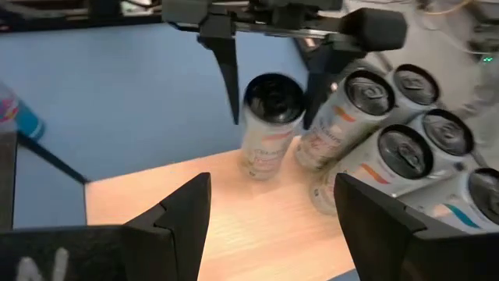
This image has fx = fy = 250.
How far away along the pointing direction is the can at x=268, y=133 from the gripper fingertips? 11.4 centimeters
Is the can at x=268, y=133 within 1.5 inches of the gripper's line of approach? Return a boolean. True
